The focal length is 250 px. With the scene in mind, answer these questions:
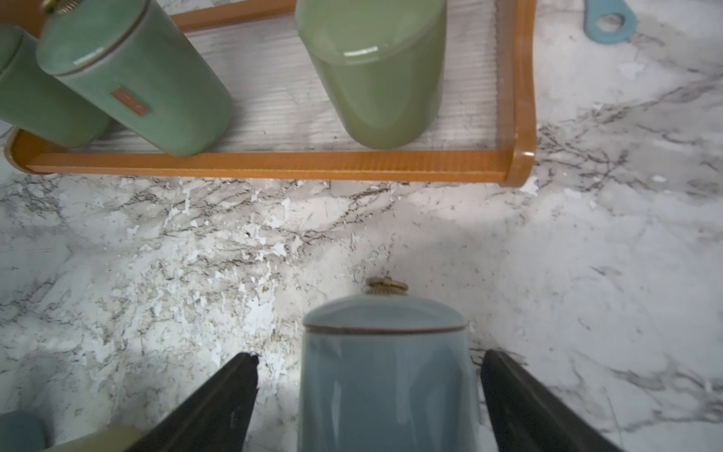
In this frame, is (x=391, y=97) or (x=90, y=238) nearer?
(x=391, y=97)

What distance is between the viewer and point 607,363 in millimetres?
135

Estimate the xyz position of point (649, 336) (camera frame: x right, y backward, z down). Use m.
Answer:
(0.152, -0.134, 0.056)

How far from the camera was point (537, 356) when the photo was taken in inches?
5.63

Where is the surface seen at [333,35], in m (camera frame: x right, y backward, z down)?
(-0.014, -0.116, -0.081)

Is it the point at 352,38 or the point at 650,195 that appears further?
the point at 650,195

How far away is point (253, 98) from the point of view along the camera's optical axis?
250 mm

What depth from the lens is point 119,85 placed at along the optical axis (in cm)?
15.9

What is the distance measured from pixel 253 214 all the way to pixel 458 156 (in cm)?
16.7

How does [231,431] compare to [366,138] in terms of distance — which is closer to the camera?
[231,431]

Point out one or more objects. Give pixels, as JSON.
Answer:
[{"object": "upright blue canister", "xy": [385, 371]}]

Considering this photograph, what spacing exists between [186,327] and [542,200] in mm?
274

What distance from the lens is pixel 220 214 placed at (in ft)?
0.73

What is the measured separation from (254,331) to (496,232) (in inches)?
7.17

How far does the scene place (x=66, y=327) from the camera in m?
0.23

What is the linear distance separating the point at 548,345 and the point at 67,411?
0.36 meters

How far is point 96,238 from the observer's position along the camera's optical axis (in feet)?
0.83

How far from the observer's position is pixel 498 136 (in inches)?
7.03
